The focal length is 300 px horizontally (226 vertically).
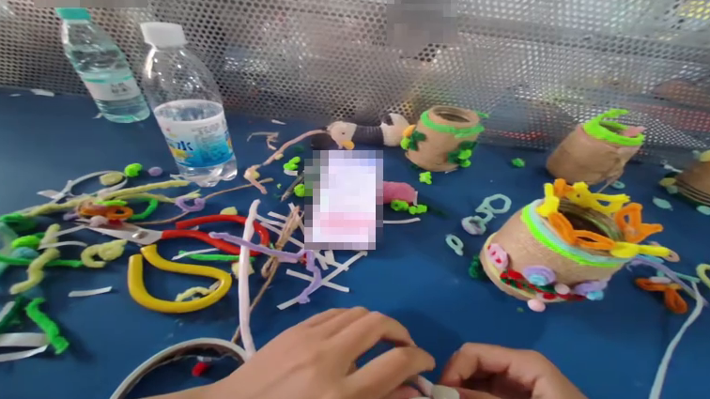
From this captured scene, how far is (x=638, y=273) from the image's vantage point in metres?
0.352

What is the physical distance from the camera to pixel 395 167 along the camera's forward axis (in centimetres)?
47.3

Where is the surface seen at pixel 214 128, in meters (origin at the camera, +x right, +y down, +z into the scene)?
(-0.154, -0.103, 0.319)

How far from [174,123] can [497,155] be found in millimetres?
502

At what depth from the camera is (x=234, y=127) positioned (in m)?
0.513

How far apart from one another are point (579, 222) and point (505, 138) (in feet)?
1.191

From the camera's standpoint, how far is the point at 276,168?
438 millimetres

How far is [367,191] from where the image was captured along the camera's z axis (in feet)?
1.232

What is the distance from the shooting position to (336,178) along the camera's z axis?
391 mm

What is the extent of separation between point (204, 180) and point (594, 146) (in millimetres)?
569

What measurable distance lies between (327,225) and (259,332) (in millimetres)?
146

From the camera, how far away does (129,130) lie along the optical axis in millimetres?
491

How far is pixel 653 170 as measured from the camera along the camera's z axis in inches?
21.78

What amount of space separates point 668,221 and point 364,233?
48.2 centimetres

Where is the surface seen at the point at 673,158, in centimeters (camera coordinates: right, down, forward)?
(67.8, -11.2, 59.4)

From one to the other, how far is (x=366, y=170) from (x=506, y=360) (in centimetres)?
26.6

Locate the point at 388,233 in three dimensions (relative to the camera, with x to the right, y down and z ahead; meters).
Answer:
(0.041, 0.052, 0.373)

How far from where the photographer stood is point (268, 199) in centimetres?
39.2
